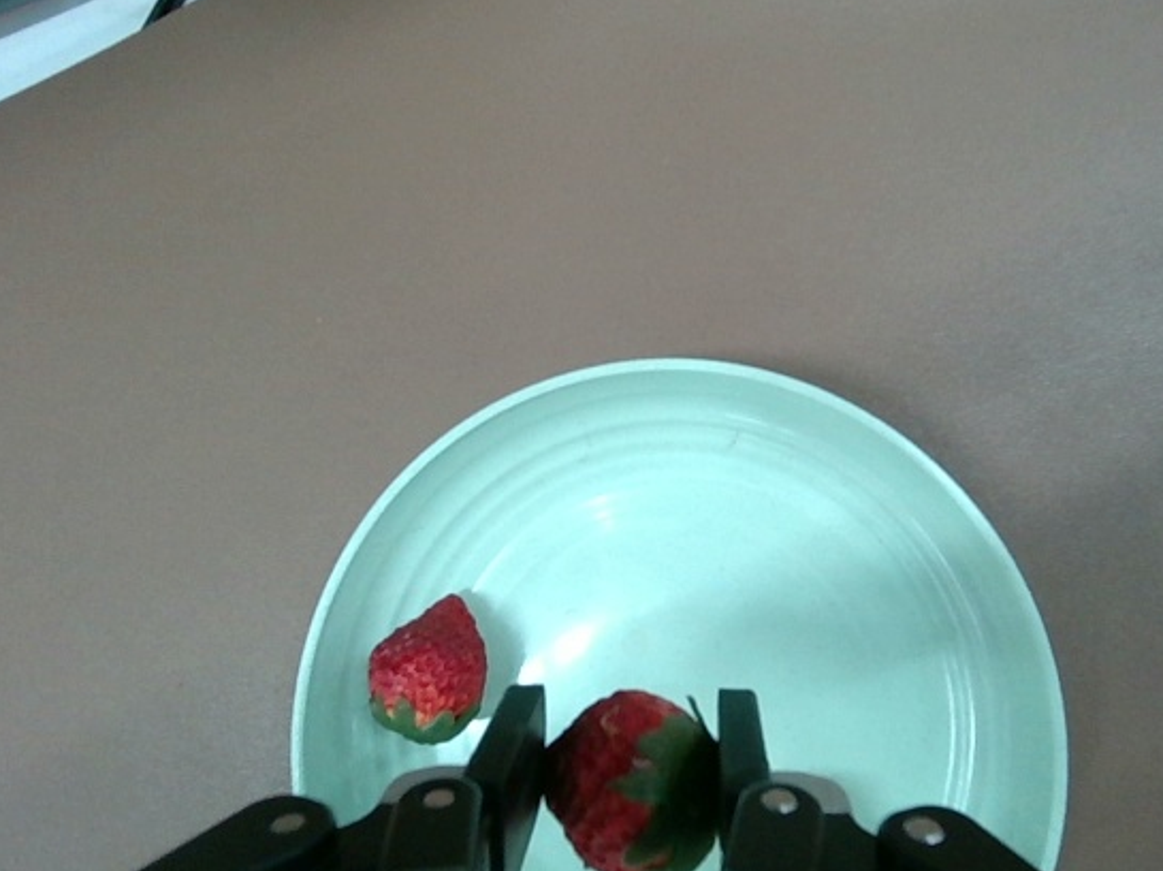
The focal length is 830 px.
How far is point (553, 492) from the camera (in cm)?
23.7
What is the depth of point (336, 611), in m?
0.222
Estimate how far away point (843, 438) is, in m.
0.219
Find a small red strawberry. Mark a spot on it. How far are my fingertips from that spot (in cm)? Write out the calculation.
Where the fingertips would meet: at (629, 766), depth ≈ 16.4 cm
Small red strawberry: at (425, 669), depth ≈ 21.4 cm
Ahead = object depth - fingertip depth = 21.4 - 16.4 = 5.0 cm
Right of the fingertips ≈ -5.6 cm
Down from the fingertips ≈ -0.6 cm
Distance = √(ahead² + right² + down²) = √(5.0² + (-5.6)² + (-0.6)²) = 7.5 cm
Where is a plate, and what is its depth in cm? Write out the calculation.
Pixel: (677, 528)
Edge pixels: (331, 576), (1042, 628)
Size in pixels = √((1042 - 331)² + (628 - 576)²) = 713 px
Real size ≈ 18.4 cm
Distance from the camera = focal length · real size / size in pixels = 830 · 18.4 / 713 = 21.4 cm
